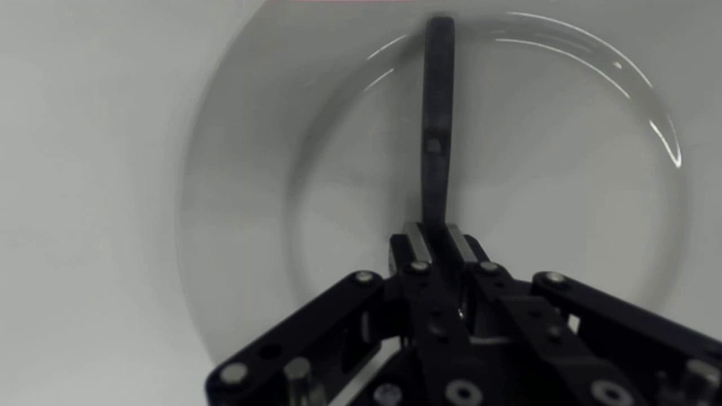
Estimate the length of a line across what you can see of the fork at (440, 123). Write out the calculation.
Physical size ≈ 1.1 cm
Edge pixels: (422, 123), (451, 124)
Size in the image = √((451 − 422)² + (124 − 123)²) = 29 px
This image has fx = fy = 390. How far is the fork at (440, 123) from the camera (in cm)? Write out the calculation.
Depth = focal length × physical size / size in the image = 390 × 1.1 / 29 = 14.8 cm
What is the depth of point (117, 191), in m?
0.168
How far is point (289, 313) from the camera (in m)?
0.167
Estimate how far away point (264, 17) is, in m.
0.138
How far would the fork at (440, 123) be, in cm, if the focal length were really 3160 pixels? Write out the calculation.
Depth = focal length × physical size / size in the image = 3160 × 1.1 / 29 = 119.9 cm
